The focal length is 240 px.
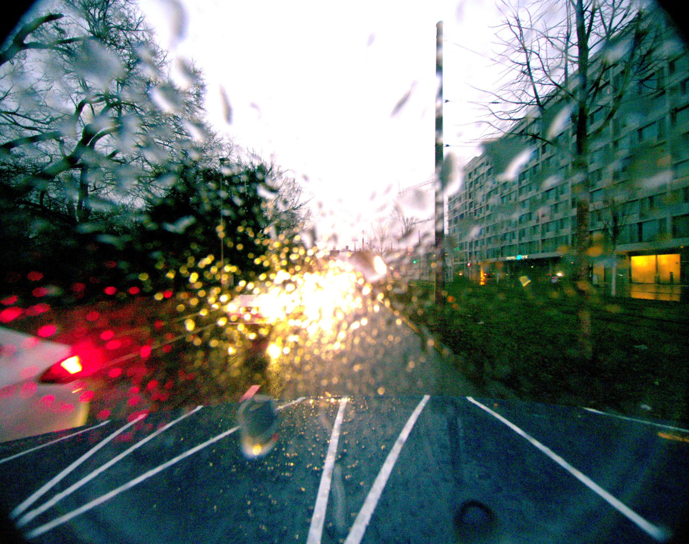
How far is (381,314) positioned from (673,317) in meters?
9.23

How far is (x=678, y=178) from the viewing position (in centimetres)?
2591

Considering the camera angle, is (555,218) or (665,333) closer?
(665,333)

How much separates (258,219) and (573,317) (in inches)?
769

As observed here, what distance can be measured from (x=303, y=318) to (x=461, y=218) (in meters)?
83.0

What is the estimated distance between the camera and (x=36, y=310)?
674 centimetres

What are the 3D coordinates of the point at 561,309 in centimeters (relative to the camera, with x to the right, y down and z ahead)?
(848, 137, 951)

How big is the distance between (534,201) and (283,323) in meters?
55.5

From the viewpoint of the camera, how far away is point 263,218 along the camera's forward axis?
64.0ft

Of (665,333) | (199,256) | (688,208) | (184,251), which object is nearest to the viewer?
(665,333)

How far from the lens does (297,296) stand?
31.3 ft

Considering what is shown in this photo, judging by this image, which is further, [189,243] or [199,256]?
[199,256]

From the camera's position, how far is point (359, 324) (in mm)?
7857

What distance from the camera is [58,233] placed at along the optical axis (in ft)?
52.3

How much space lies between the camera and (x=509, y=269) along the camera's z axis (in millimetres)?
55173

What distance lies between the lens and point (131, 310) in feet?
26.7

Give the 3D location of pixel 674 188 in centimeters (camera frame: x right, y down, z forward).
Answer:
(3514, -914, 2586)

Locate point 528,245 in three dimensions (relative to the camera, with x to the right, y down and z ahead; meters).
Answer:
(35.58, -5.76, 47.26)

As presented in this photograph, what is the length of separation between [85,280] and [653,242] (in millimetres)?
48083

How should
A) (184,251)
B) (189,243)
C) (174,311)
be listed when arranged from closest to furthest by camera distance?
(174,311), (184,251), (189,243)

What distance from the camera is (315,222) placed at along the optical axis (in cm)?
3349

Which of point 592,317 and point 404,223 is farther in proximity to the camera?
point 404,223

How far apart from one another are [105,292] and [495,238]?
27879mm
